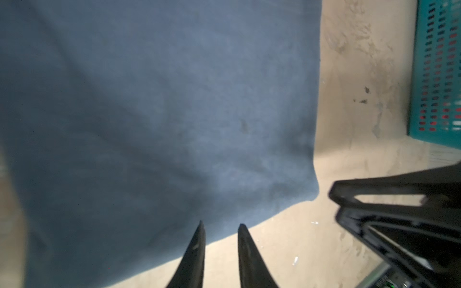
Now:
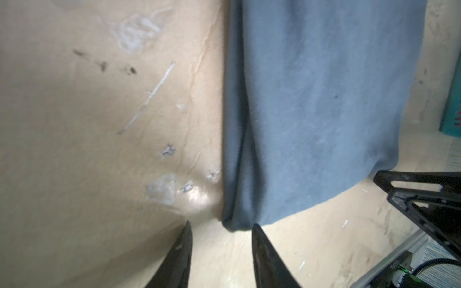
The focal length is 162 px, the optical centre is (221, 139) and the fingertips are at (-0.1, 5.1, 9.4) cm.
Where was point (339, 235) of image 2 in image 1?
[290, 275]
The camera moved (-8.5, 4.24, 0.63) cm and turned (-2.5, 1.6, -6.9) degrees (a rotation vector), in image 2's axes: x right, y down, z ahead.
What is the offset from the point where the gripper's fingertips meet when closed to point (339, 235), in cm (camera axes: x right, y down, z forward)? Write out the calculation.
Match in image 1: (290, 275)
Lens distortion: small
With the camera's turn undone = (290, 275) rotated by (2.5, -1.6, 6.9) degrees = (267, 269)
Parallax in x = 267 - 339 = -72 px
Pixels from centre = 267 - 221 = 46 px
Depth = (focal length · move right - pixels from centre · move ahead) / parallax = (162 · (-8.5) - 46 · 0.63) / (-72) = (-1377 - 28.98) / (-72) = -1405.98 / (-72) = 19.5 cm
Right of the camera ≈ 14.3 cm
Down from the camera ≈ 10.9 cm
From the fingertips = (right, down, depth) - fingertips = (14.3, 10.9, 19.5) - (-0.1, 5.1, 9.4) = (14.4, 5.8, 10.1) cm
Between the fingers? no
